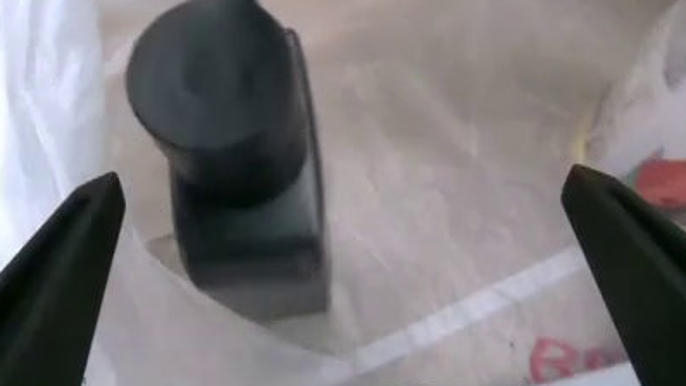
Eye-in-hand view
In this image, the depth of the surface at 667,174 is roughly 20.4 cm.
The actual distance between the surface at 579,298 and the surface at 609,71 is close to 9.9 cm.
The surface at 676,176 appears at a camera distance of 20.2 cm.
